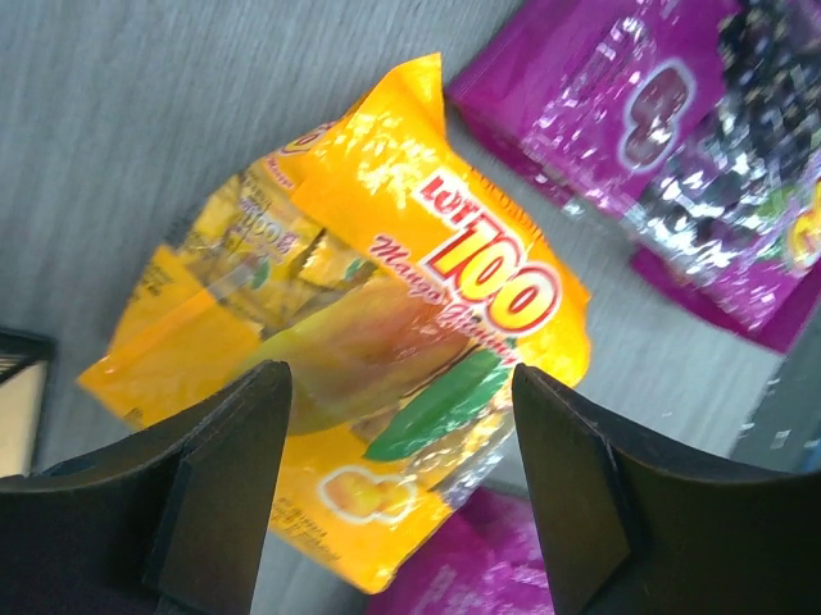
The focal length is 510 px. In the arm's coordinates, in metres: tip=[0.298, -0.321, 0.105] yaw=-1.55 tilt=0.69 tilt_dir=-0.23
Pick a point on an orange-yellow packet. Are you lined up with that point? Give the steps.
Orange-yellow packet: pixel (359, 346)
Where the gripper would land if lowered straight down: (385, 347)
Offset right in the picture ≈ -0.009 m
Offset up in the picture ≈ 0.000 m
Picture right, in the arm's axes = (cos(yaw), sin(yaw)) = (cos(-1.55), sin(-1.55)) = (0.021, -1.000)
Picture up, in the arm's axes = (-sin(yaw), cos(yaw)) = (1.000, 0.021)
Move = offset right × picture right + offset up × picture up = -0.009 × (0.021, -1.000) + 0.000 × (1.000, 0.021) = (0.000, 0.009) m
Target = tip + move = (0.298, -0.321) + (0.000, 0.009) = (0.298, -0.312) m
Length of the move = √(0.000² + 0.009²) = 0.009 m
Lined up (within 0.02 m)? 0.009 < 0.02, so yes
